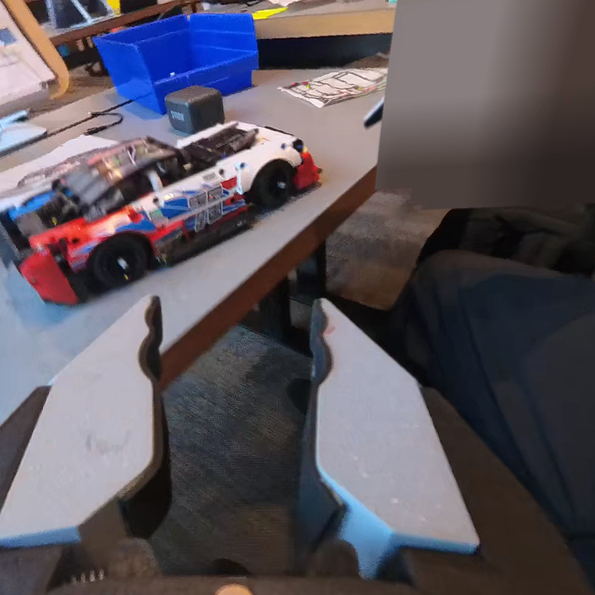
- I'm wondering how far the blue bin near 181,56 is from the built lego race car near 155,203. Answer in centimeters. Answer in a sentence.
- From the built lego race car near 155,203 to the blue bin near 181,56 it is 76.5 cm.
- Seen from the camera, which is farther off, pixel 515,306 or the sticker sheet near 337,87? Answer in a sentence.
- Comparing pixel 515,306 with the sticker sheet near 337,87, the object at greater depth is the sticker sheet near 337,87.
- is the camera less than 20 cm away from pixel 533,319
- no
